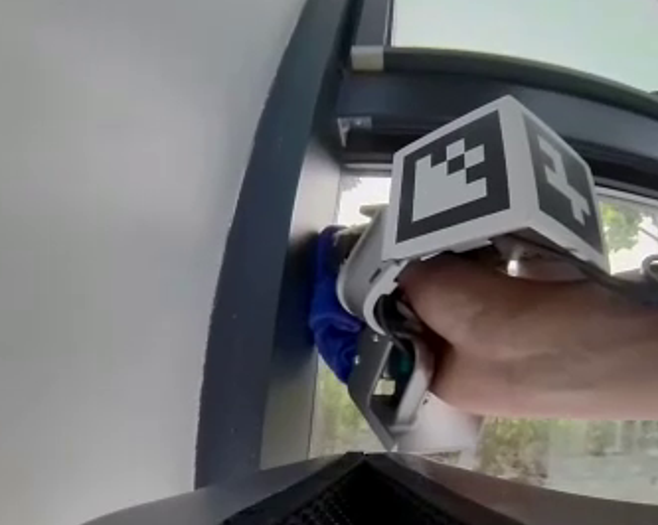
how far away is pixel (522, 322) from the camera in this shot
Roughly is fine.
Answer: I'd estimate 11 cm.
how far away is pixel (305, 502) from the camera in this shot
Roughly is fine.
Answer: I'd estimate 6 cm.
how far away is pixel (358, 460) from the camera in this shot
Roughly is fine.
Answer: I'd estimate 9 cm.
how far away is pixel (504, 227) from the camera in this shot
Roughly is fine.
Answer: I'd estimate 9 cm.
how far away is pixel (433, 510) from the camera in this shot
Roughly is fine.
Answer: I'd estimate 6 cm.
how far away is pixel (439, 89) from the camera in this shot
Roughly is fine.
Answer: I'd estimate 31 cm.
